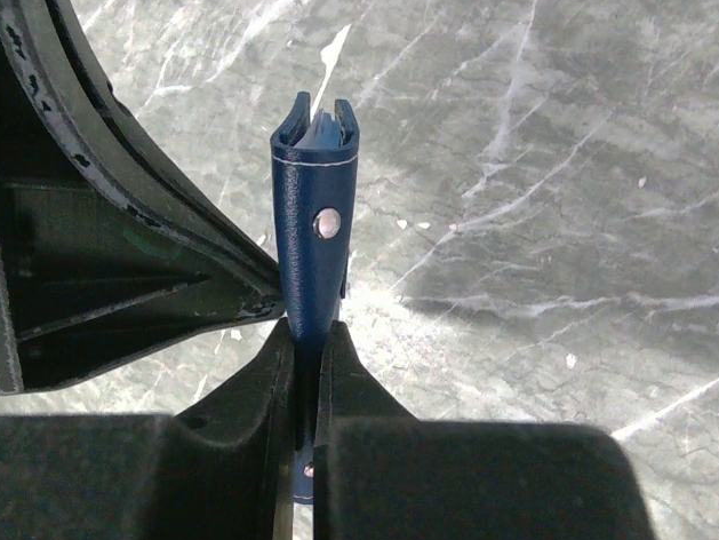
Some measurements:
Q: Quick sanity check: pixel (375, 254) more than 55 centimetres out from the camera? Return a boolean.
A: False
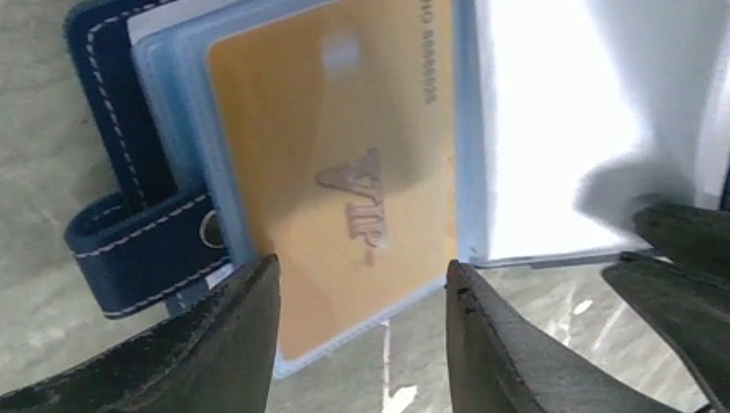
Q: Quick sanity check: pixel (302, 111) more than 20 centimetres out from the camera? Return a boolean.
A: False
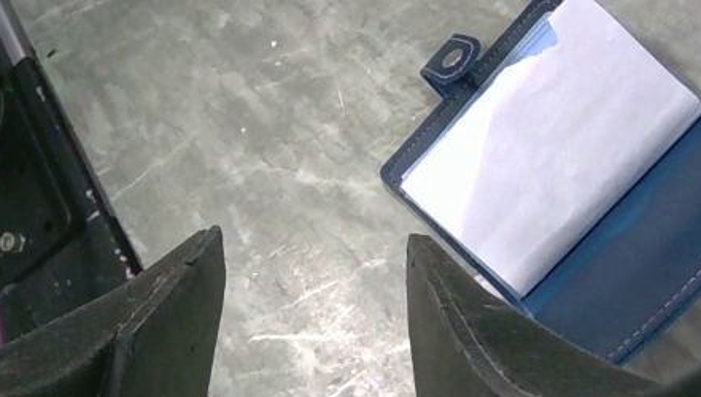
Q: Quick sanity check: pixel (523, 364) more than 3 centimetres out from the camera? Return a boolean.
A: True
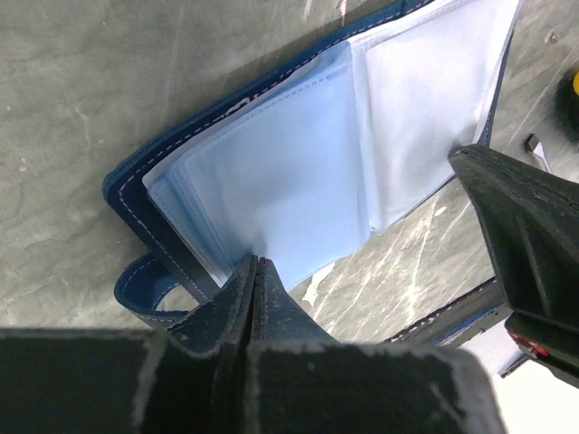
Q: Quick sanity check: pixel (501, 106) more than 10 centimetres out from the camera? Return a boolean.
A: True
